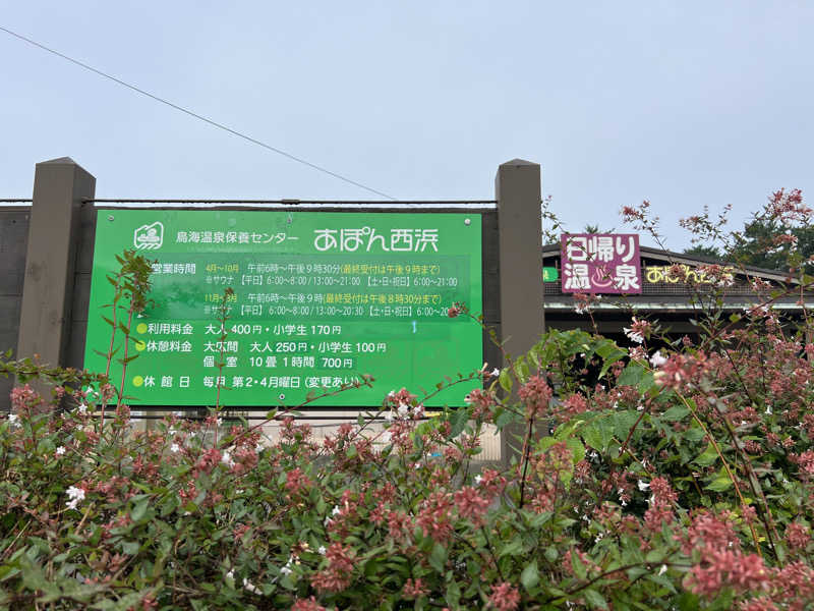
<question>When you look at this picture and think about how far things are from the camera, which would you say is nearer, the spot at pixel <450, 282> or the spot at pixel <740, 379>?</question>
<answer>spot at pixel <740, 379></answer>
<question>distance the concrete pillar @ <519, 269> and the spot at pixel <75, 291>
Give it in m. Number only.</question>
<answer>2.1</answer>
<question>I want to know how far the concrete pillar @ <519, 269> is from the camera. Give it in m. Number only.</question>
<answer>3.5</answer>
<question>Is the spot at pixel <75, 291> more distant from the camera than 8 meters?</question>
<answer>no</answer>
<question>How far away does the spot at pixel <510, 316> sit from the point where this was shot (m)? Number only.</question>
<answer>3.5</answer>
